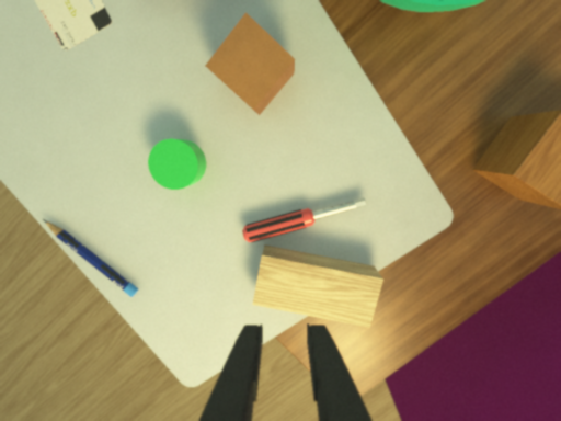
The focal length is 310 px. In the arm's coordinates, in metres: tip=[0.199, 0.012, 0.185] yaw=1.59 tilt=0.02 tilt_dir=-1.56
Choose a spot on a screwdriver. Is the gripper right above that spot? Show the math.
Screwdriver: pixel (294, 220)
Going straight down, the gripper lands at: (288, 226)
Gap right in the picture: about 0.006 m
Gap up in the picture: about 0.005 m
Picture right, in the arm's axes = (cos(yaw), sin(yaw)) = (cos(1.59), sin(1.59)) = (-0.019, 1.000)
Picture up, in the arm's axes = (-sin(yaw), cos(yaw)) = (-1.000, -0.019)
Move = gap right * picture right + gap up * picture up = 0.006 * (-0.019, 1.000) + 0.005 * (-1.000, -0.019) = (-0.005, 0.006) m
Target = tip + move = (0.199, 0.012) + (-0.005, 0.006) = (0.194, 0.018) m
Length of the move = sqrt((-0.005)^2 + 0.006^2) = 0.008 m
Lined up (within 0.02 m)? 0.008 < 0.02, so yes
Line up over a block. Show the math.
Block: pixel (317, 286)
Going straight down, the gripper lands at: (288, 226)
Gap right in the picture: about 0.027 m
Gap up in the picture: about -0.055 m
Picture right, in the arm's axes = (cos(yaw), sin(yaw)) = (cos(1.59), sin(1.59)) = (-0.019, 1.000)
Picture up, in the arm's axes = (-sin(yaw), cos(yaw)) = (-1.000, -0.019)
Move = gap right * picture right + gap up * picture up = 0.027 * (-0.019, 1.000) + (-0.055) * (-1.000, -0.019) = (0.054, 0.028) m
Target = tip + move = (0.199, 0.012) + (0.054, 0.028) = (0.253, 0.040) m
Length of the move = sqrt(0.054^2 + 0.028^2) = 0.061 m
Lined up before the move (within 0.02 m)? 0.061 >= 0.02, so no
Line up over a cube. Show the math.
Cube: pixel (527, 158)
Going straight down, the gripper lands at: (288, 226)
Gap right in the picture: about 0.185 m
Gap up in the picture: about 0.064 m
Picture right, in the arm's axes = (cos(yaw), sin(yaw)) = (cos(1.59), sin(1.59)) = (-0.019, 1.000)
Picture up, in the arm's axes = (-sin(yaw), cos(yaw)) = (-1.000, -0.019)
Move = gap right * picture right + gap up * picture up = 0.185 * (-0.019, 1.000) + 0.064 * (-1.000, -0.019) = (-0.068, 0.184) m
Target = tip + move = (0.199, 0.012) + (-0.068, 0.184) = (0.131, 0.196) m
Length of the move = sqrt((-0.068)^2 + 0.184^2) = 0.196 m
Lined up before the move (within 0.02 m)? 0.196 >= 0.02, so no
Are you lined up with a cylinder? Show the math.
Cylinder: pixel (176, 163)
Going straight down, the gripper lands at: (288, 226)
Gap right in the picture: about -0.098 m
Gap up in the picture: about 0.060 m
Picture right, in the arm's axes = (cos(yaw), sin(yaw)) = (cos(1.59), sin(1.59)) = (-0.019, 1.000)
Picture up, in the arm's axes = (-sin(yaw), cos(yaw)) = (-1.000, -0.019)
Move = gap right * picture right + gap up * picture up = -0.098 * (-0.019, 1.000) + 0.060 * (-1.000, -0.019) = (-0.058, -0.099) m
Target = tip + move = (0.199, 0.012) + (-0.058, -0.099) = (0.141, -0.087) m
Length of the move = sqrt((-0.058)^2 + (-0.099)^2) = 0.115 m
Lined up (within 0.02 m)? 0.115 >= 0.02, so no
